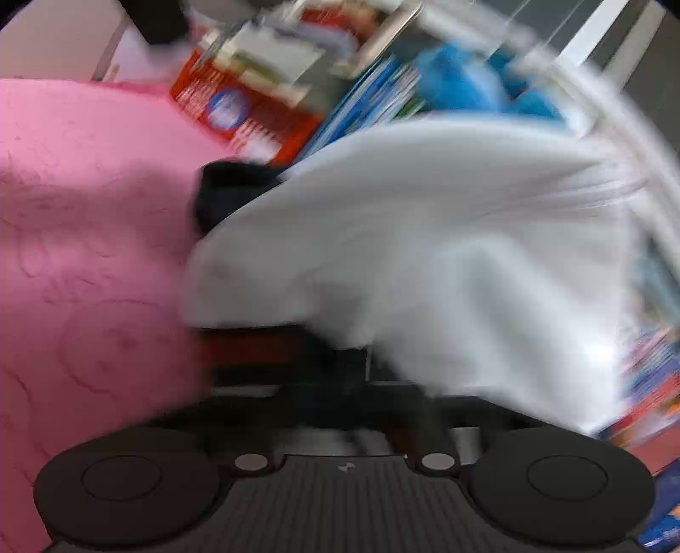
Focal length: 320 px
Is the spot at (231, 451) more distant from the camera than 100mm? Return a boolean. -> false
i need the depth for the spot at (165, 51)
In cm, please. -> about 40.6cm
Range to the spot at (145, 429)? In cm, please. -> about 6.1cm
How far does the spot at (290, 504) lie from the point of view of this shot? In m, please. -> about 0.045m
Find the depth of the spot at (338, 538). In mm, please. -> about 38mm
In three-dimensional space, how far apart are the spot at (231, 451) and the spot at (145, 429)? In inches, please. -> about 0.9in
